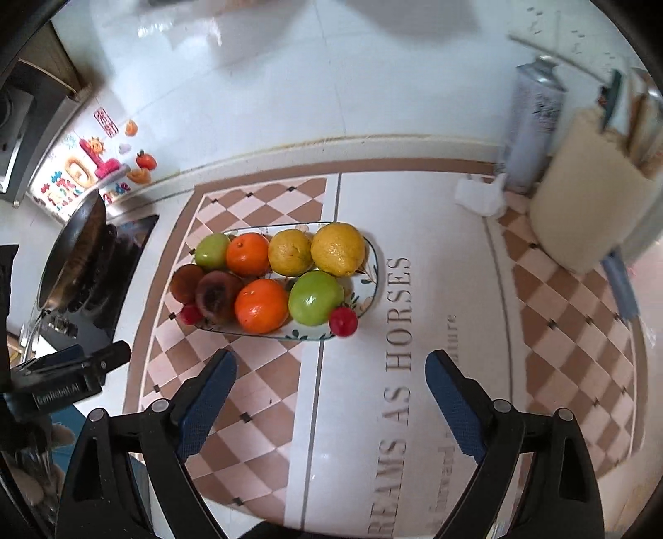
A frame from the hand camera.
At what distance from the camera does the spot at column 423, row 386 appear?
(A) 0.116 m (B) 0.055 m (C) 0.026 m (D) 0.243 m
(D) 0.243 m
Checking: how far is the spot at column 358, row 81 from my camera right now?
(A) 0.136 m (B) 1.304 m (C) 0.289 m (D) 0.614 m
(C) 0.289 m
Is the spot at column 360, row 137 more remote from the camera than the spot at column 341, row 468?
(A) Yes (B) No
(A) Yes
What depth would a depth sensor at the camera report for the spot at column 451, row 477?
(A) 0.188 m (B) 0.319 m
(A) 0.188 m
Work out how far the spot at column 194, row 307 is from the camera's viewpoint.
(A) 0.894 m (B) 0.286 m (C) 0.506 m
(B) 0.286 m
Camera distance of the spot at column 276, row 237?
(A) 0.293 m (B) 0.658 m (C) 0.439 m
(A) 0.293 m
Estimate the real-world distance between the spot at column 276, row 237 and the spot at column 451, row 477.
(A) 0.099 m (B) 0.184 m (C) 0.340 m
(C) 0.340 m
